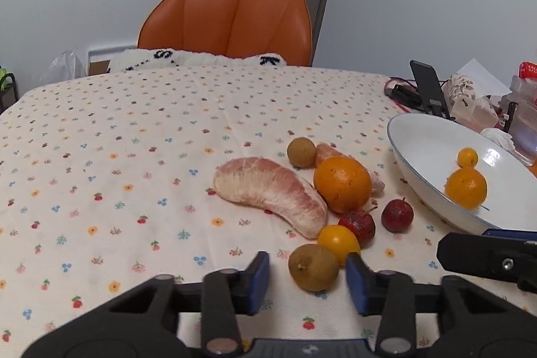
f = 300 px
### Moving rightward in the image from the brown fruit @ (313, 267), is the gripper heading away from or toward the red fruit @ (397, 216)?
toward

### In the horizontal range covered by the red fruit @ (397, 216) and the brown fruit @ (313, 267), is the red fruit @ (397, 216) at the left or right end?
right

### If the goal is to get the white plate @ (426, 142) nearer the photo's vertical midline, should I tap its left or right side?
right

